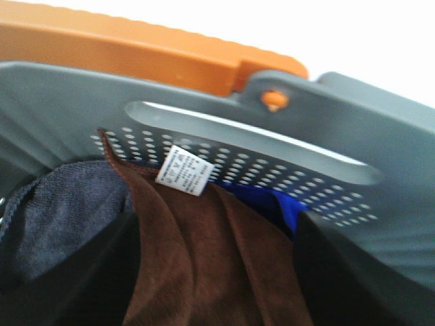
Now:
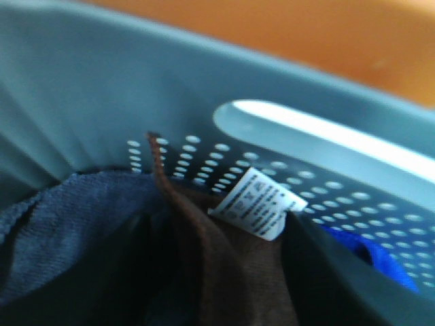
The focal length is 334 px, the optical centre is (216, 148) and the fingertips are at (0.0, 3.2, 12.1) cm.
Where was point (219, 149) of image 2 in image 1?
[147, 134]
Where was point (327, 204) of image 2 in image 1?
[236, 166]
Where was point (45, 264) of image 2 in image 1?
[47, 225]
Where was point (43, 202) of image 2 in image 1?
[41, 184]
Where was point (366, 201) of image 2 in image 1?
[249, 159]
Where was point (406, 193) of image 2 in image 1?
[260, 149]
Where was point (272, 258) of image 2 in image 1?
[200, 207]
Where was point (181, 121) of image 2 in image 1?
[112, 119]
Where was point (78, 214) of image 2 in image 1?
[66, 190]
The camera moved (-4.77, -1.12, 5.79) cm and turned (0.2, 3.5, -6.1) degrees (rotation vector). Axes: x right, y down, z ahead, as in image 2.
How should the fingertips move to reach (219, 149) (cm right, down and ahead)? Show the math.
Same point in image 1: (147, 134)
Lens distortion: small
Corrected for the turn = (147, 134) rotated by (-0.2, -3.5, 6.1) degrees = (127, 127)
Parallax in x = 127 - 219 = -92 px
Pixels from centre = 127 - 216 = -89 px
Depth = (focal length × move right - pixels from centre × move ahead) / parallax = (334 × (-4.77) - (-89) × 5.79) / (-92) = (-1593.18 - (-515.31)) / (-92) = -1077.87 / (-92) = 11.7 cm
Right of the camera = (x - centre x) × depth / focal length = (219 - 216) × 11.7 / 334 = 0.1 cm
Down from the camera = (y - centre y) × depth / focal length = (149 - 148) × 11.7 / 334 = 0.0 cm
Offset = (right, down, depth) - fingertips = (0.1, 0.0, 11.7) - (0.0, 3.2, 12.1) = (0.1, -3.2, -0.4) cm
Would the fingertips close on that exact spot? no
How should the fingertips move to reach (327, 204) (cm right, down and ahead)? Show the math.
Same point in image 1: (236, 166)
Lens distortion: small
Corrected for the turn = (236, 166) rotated by (-0.2, -3.5, 6.1) degrees = (214, 168)
Parallax in x = 214 - 327 = -113 px
Pixels from centre = 214 - 216 = -2 px
Depth = (focal length × move right - pixels from centre × move ahead) / parallax = (334 × (-4.77) - (-2) × 5.79) / (-113) = (-1593.18 - (-11.58)) / (-113) = -1581.6 / (-113) = 14.0 cm
Right of the camera = (x - centre x) × depth / focal length = (327 - 216) × 14.0 / 334 = 4.7 cm
Down from the camera = (y - centre y) × depth / focal length = (204 - 148) × 14.0 / 334 = 2.3 cm
Offset = (right, down, depth) - fingertips = (4.7, 2.3, 14.0) - (0.0, 3.2, 12.1) = (4.7, -0.9, 1.9) cm
Would the fingertips close on that exact spot? no
